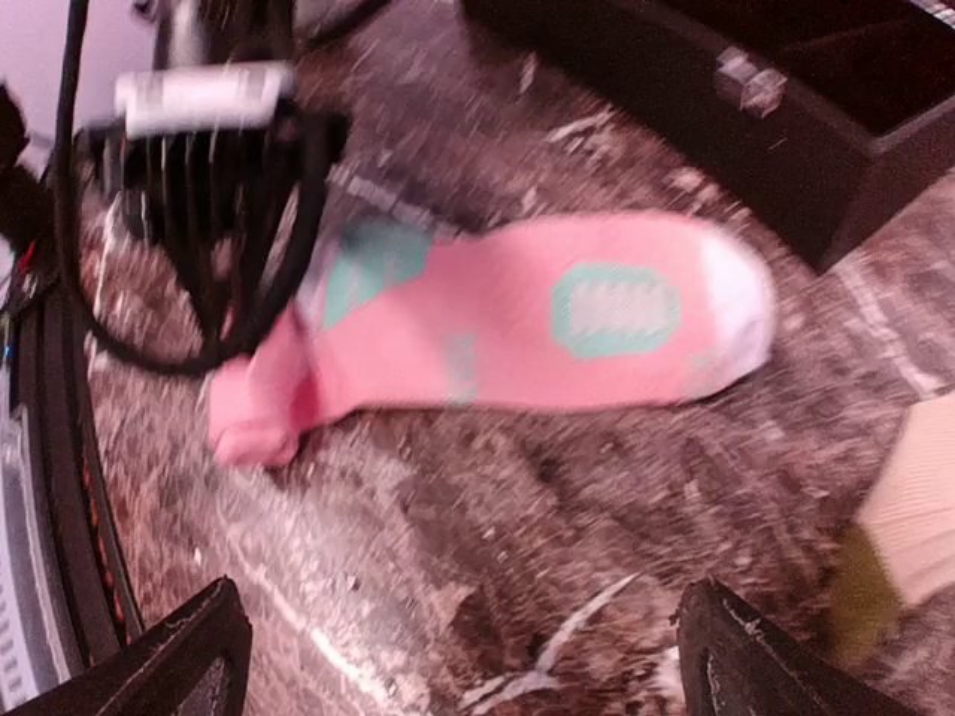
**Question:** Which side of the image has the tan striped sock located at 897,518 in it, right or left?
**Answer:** right

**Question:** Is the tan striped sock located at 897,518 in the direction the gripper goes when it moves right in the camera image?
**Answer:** yes

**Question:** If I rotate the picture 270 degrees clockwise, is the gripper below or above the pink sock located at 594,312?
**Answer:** below

